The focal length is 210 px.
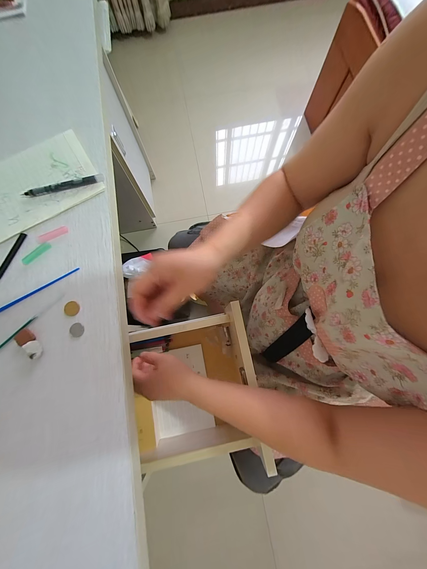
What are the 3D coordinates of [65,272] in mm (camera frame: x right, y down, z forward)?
(-207, -17, 295)

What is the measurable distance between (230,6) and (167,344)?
89.71 inches

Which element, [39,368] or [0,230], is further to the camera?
[0,230]

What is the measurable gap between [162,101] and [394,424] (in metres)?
2.040

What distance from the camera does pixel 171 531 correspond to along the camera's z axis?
1.117 metres

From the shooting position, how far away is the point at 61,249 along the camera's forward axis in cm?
30.1

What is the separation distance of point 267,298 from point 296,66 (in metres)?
1.850

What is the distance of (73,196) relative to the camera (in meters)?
0.322

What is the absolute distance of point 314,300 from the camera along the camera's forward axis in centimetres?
29.1

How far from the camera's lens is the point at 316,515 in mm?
1637

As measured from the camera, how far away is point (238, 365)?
1.634 ft

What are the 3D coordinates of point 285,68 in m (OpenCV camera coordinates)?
(0.478, -1.431, 1.393)

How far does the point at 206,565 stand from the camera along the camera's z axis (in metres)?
1.026

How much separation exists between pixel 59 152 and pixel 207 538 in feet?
6.068

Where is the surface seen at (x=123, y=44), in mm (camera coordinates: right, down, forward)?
(-561, -1506, 1318)

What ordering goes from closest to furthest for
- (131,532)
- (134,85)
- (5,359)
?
1. (131,532)
2. (5,359)
3. (134,85)

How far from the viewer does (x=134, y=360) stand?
0.395m

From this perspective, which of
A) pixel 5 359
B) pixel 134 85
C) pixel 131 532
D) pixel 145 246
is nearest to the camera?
pixel 131 532

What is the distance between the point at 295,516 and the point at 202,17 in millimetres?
3680

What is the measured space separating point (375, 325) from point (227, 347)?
1.213ft

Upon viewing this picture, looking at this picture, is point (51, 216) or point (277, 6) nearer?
point (51, 216)

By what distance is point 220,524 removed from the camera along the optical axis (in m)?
1.347

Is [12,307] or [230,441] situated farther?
[230,441]
